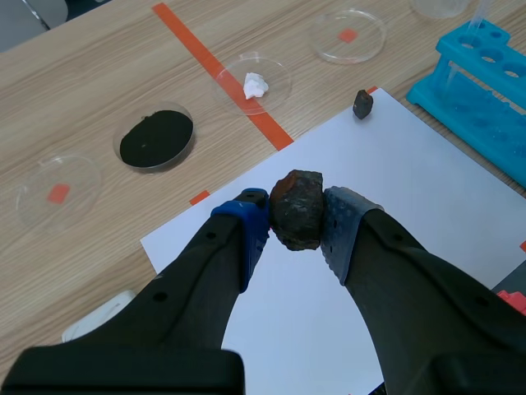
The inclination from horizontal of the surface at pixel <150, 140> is 3°.
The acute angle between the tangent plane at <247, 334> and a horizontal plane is 0°.
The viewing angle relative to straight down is 29°.
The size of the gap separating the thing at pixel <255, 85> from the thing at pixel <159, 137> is 63 mm.
